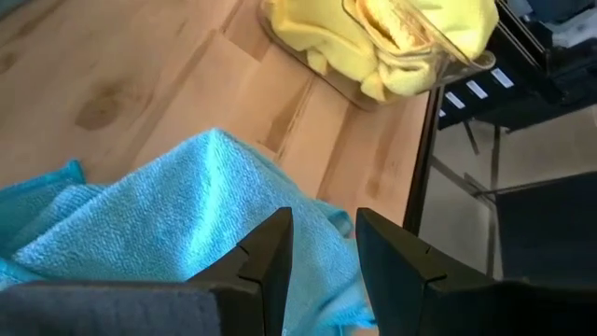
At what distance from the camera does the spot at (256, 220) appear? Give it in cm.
Roughly 17.3 cm from the viewpoint.
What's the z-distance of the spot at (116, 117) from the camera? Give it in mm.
184 mm.
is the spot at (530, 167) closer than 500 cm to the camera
Yes
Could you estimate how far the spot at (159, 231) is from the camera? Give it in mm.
Roughly 162 mm from the viewpoint.
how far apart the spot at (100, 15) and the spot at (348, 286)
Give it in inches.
I get 9.6 in.
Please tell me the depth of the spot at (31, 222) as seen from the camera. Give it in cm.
Looks like 14.4 cm.
